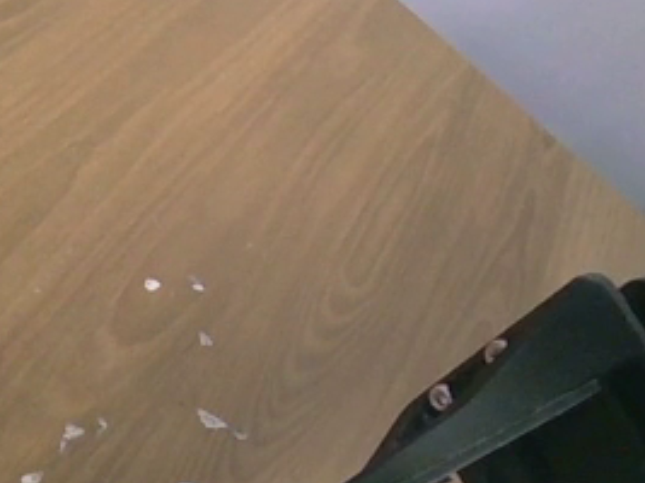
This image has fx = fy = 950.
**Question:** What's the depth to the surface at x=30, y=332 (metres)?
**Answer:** Its depth is about 0.335 metres.

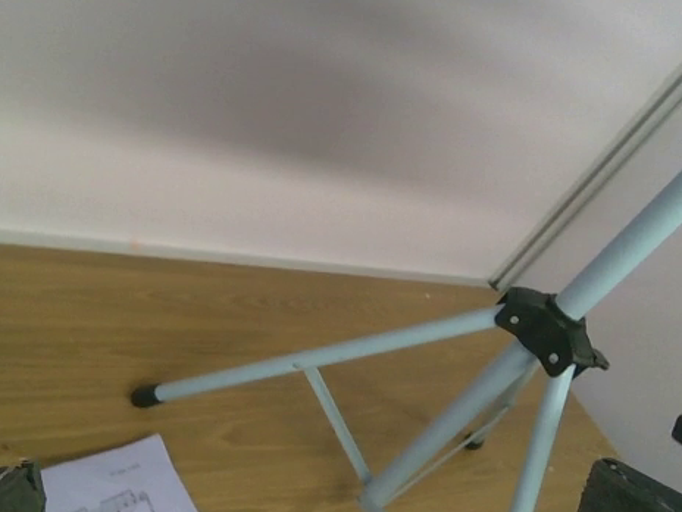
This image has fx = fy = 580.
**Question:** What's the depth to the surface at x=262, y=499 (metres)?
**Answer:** Its depth is about 0.460 metres.

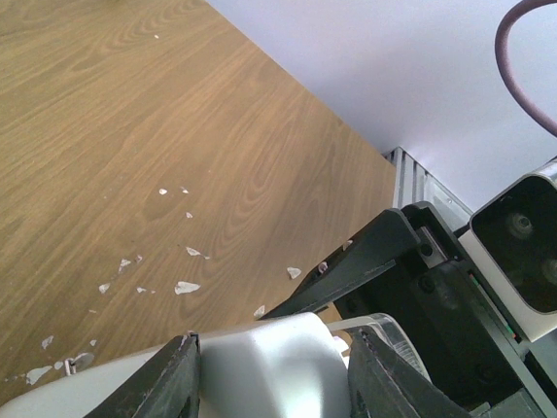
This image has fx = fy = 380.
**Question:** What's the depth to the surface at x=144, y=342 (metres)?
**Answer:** Its depth is about 0.262 metres.

